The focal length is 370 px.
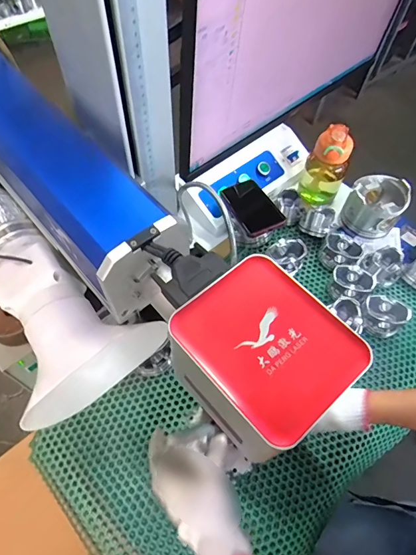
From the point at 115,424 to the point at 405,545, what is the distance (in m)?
0.473

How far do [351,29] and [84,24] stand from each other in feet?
2.261

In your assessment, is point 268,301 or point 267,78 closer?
point 268,301

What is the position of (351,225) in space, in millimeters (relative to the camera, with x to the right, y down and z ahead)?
(311, -111, 811)

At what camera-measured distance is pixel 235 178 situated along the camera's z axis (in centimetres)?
83.4

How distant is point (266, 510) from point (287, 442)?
14.73 inches

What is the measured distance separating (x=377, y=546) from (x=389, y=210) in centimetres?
60.4

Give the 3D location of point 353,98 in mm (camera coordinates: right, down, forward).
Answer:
(965, -1186, 2521)

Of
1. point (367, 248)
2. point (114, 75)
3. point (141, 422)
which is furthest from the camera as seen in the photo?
point (367, 248)

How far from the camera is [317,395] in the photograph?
0.245 m

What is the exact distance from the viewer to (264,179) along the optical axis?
2.843 feet

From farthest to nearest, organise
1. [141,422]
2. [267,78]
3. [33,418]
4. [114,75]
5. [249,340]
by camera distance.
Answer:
[267,78] > [141,422] > [33,418] > [114,75] > [249,340]

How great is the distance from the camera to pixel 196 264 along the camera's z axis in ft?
0.993

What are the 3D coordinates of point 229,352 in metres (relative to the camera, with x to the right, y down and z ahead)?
(0.015, 0.052, 0.255)

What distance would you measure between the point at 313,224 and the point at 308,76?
518 millimetres

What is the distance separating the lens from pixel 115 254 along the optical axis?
1.035 feet

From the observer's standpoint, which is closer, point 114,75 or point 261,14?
point 114,75

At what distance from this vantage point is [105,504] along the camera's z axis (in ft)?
1.694

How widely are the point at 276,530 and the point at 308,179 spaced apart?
2.274 ft

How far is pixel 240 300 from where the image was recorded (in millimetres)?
280

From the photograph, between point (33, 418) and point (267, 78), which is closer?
point (33, 418)

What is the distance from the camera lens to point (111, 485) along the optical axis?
0.528 meters

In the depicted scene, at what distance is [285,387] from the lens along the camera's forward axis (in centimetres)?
24.5
